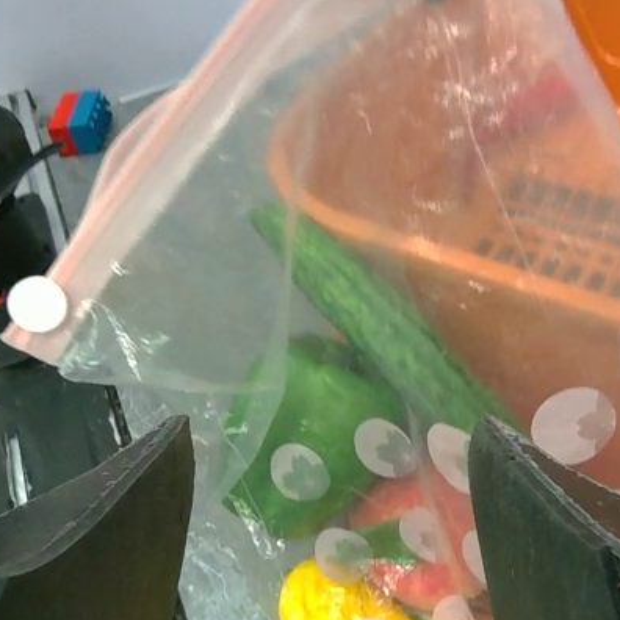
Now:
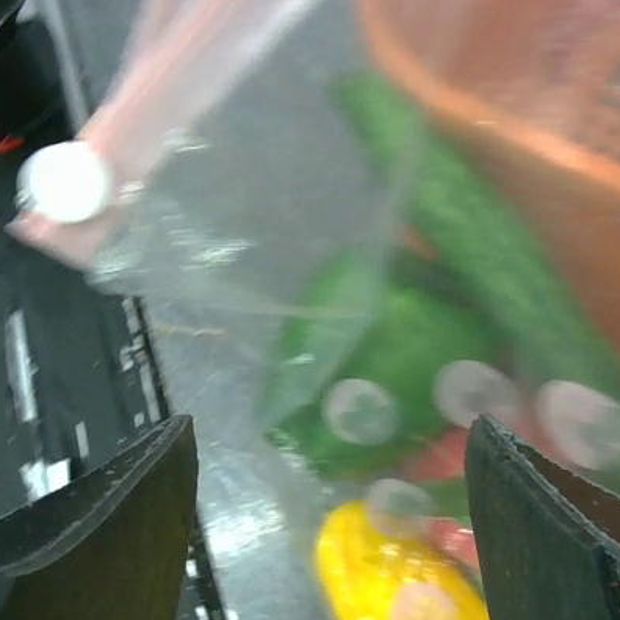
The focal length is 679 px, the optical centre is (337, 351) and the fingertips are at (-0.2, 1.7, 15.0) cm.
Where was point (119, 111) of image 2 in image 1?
[73, 250]
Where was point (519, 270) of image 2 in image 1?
[406, 340]
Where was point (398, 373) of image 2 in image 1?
[326, 434]
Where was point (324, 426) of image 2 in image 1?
[271, 488]
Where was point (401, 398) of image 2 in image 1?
[331, 456]
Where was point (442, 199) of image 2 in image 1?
[345, 292]
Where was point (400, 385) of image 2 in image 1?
[329, 445]
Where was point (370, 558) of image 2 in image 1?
[322, 606]
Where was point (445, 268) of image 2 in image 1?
[351, 346]
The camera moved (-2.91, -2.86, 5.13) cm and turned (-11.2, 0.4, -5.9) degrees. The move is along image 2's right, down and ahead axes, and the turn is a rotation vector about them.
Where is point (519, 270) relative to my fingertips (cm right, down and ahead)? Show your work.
Same point in image 1: (406, 340)
Lens distortion: small
With the camera's turn undone = (406, 340) rotated by (11.2, -0.4, 5.9) degrees = (410, 213)
Disparity in x = 410 - 519 = -109 px
Pixels from centre = 410 - 337 = 73 px
Depth = (focal length * move right - pixels from centre * move ahead) / disparity = (679 * (-2.91) - 73 * 5.13) / (-109) = (-1975.89 - 374.49) / (-109) = -2350.38 / (-109) = 21.6 cm
Right of the camera = (x - centre x) * depth / focal length = (519 - 337) * 21.6 / 679 = 5.8 cm
Down from the camera = (y - centre y) * depth / focal length = (270 - 351) * 21.6 / 679 = -2.6 cm
Offset = (right, down, depth) - fingertips = (5.8, -2.6, 21.6) - (-0.2, 1.7, 15.0) = (6.0, -4.3, 6.6) cm
Between the fingers? no
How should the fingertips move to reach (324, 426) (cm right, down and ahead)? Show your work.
Same point in image 1: (271, 488)
Lens distortion: small
With the camera's turn undone = (271, 488) rotated by (11.2, -0.4, 5.9) degrees = (261, 346)
Disparity in y = 346 - 426 = -80 px
Pixels from centre = 346 - 351 = -5 px
Depth = (focal length * move down - pixels from centre * move ahead) / disparity = (679 * (-2.86) - (-5) * 5.13) / (-80) = (-1941.94 - (-25.65)) / (-80) = -1916.29 / (-80) = 24.0 cm
Right of the camera = (x - centre x) * depth / focal length = (324 - 337) * 24.0 / 679 = -0.5 cm
Down from the camera = (y - centre y) * depth / focal length = (426 - 351) * 24.0 / 679 = 2.7 cm
Offset = (right, down, depth) - fingertips = (-0.5, 2.7, 24.0) - (-0.2, 1.7, 15.0) = (-0.3, 1.0, 9.0) cm
Between the fingers? no
